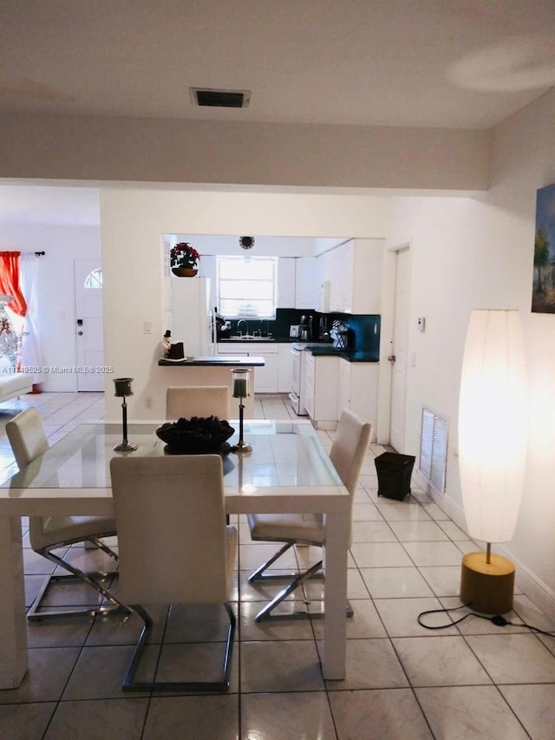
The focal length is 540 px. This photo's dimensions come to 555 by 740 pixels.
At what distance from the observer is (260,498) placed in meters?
2.06

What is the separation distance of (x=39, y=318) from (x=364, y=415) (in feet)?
17.9

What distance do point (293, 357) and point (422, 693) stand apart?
18.1 ft

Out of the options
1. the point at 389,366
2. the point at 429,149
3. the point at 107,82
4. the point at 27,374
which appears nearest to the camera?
the point at 107,82

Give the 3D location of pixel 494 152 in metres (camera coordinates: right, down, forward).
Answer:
(1.24, -1.24, 3.09)

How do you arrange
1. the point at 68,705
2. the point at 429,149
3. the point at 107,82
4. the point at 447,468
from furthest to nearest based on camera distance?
the point at 447,468
the point at 429,149
the point at 107,82
the point at 68,705

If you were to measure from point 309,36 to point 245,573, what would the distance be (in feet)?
8.26

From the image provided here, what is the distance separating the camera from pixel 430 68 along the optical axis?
227 cm

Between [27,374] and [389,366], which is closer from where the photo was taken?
[389,366]

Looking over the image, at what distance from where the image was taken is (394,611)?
260cm

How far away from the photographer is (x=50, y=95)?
2.66 metres

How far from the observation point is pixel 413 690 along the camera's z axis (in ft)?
6.79

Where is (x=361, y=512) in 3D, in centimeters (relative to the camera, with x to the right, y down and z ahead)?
(59, 100, 381)

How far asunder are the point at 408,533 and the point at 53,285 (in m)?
6.76

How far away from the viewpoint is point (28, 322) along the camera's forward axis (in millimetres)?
8211

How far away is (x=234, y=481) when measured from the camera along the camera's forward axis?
220 centimetres

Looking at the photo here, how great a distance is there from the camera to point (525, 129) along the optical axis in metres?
2.76

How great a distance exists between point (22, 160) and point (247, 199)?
2.43 metres

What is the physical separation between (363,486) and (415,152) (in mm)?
2496

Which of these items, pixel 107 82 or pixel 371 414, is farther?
pixel 371 414

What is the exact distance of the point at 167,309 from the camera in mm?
5434

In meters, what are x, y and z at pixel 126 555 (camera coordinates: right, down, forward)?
(-0.55, 0.67, 1.96)

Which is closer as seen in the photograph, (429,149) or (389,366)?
(429,149)
